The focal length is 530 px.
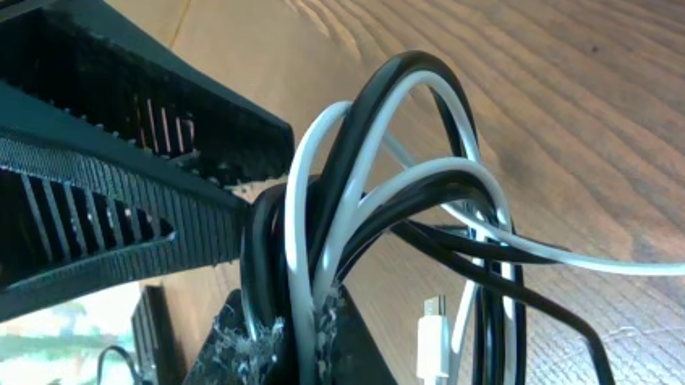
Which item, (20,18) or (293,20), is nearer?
(20,18)

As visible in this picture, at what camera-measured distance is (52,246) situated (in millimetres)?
119

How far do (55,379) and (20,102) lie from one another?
4.202 feet

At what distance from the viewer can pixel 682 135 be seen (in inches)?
9.14

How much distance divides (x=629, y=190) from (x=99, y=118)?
8.61 inches

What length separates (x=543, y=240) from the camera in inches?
10.66

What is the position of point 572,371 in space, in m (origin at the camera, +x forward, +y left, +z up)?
(0.250, -0.099, -0.078)

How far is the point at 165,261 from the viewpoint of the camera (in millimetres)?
114

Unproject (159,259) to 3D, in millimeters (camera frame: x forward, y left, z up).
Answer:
(114, 41, -15)

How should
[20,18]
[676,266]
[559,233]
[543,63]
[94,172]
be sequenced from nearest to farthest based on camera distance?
[94,172]
[20,18]
[676,266]
[559,233]
[543,63]

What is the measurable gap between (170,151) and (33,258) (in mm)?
46

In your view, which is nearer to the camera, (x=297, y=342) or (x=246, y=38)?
(x=297, y=342)

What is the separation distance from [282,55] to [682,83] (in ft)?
1.194

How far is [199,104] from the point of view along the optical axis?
0.451 feet

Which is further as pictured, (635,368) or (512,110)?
(512,110)

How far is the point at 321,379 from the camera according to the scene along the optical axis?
69 mm

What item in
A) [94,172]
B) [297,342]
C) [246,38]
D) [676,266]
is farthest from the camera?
[246,38]

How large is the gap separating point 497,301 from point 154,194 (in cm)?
9.9

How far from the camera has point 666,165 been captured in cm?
23.5

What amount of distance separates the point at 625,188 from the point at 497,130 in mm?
76

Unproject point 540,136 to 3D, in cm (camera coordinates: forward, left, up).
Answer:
(28.2, -10.0, 2.9)

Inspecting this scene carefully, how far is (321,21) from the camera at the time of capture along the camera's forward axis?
0.475 metres

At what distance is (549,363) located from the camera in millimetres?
259
